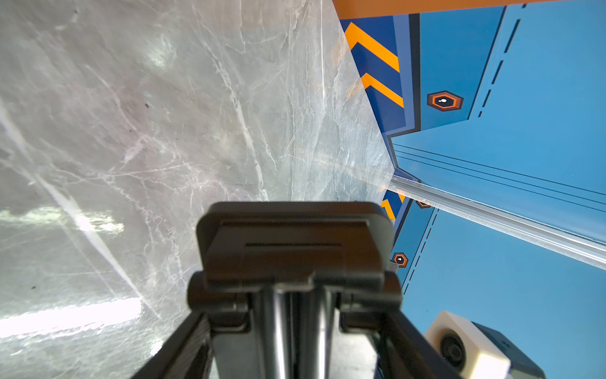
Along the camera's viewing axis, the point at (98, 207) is 0.122 meters out.
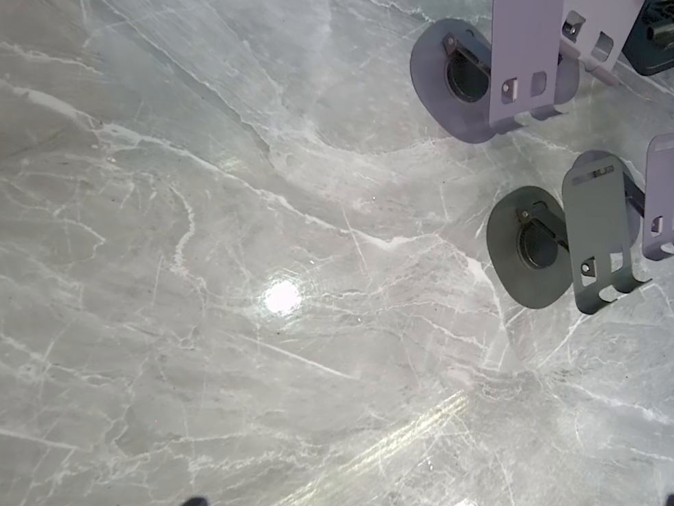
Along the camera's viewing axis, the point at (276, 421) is 0.249 meters out.
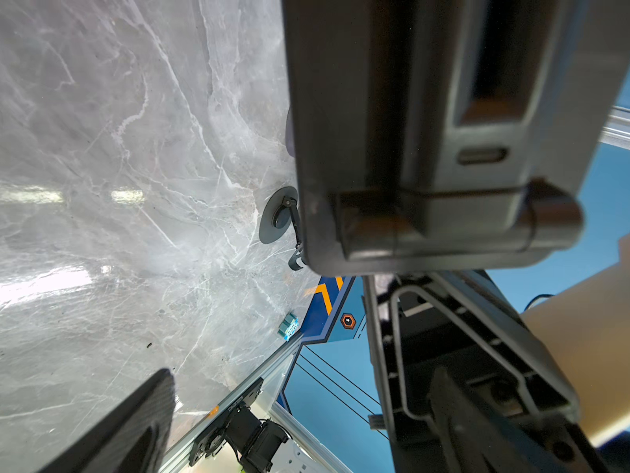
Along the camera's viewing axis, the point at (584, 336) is 0.111 meters out.
